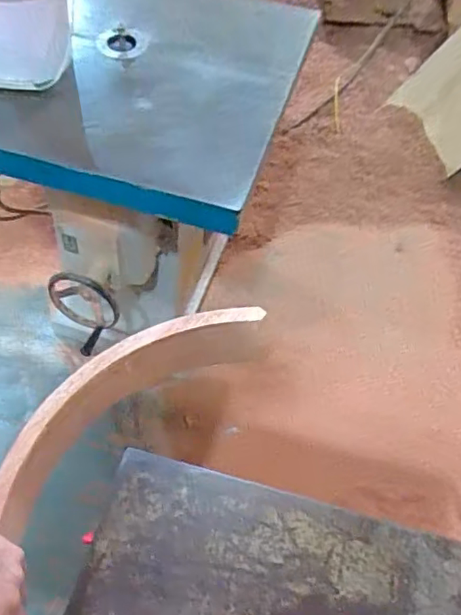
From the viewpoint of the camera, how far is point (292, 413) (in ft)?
5.201

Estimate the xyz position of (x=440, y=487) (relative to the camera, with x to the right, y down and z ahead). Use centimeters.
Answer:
(57.3, 49.9, 148.3)

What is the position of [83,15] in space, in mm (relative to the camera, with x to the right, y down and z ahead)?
(-294, -545, 1170)

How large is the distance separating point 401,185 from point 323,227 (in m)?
0.325

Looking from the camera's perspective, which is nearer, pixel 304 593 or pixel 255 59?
pixel 304 593

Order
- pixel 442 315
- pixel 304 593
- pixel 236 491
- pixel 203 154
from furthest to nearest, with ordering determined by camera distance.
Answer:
pixel 442 315 → pixel 203 154 → pixel 236 491 → pixel 304 593

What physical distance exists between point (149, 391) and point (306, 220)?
909mm

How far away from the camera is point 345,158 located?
215.1 centimetres

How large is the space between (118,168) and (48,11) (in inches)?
9.56

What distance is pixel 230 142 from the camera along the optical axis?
39.06 inches

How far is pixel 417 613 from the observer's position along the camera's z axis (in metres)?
0.521

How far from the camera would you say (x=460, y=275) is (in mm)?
2046

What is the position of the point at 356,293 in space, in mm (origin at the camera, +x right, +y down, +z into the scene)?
(400, -25, 1856)

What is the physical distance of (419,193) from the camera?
2.163 meters

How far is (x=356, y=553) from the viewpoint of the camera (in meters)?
0.557

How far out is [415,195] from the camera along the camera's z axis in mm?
2155

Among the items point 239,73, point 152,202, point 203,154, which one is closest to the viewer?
point 152,202

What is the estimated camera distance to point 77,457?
1.421 meters

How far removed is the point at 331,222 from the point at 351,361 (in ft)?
1.930

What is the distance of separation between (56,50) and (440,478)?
1352 millimetres

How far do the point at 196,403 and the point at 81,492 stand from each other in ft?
1.433

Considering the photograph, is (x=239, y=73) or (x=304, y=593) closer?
(x=304, y=593)

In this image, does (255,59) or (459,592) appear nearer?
(459,592)
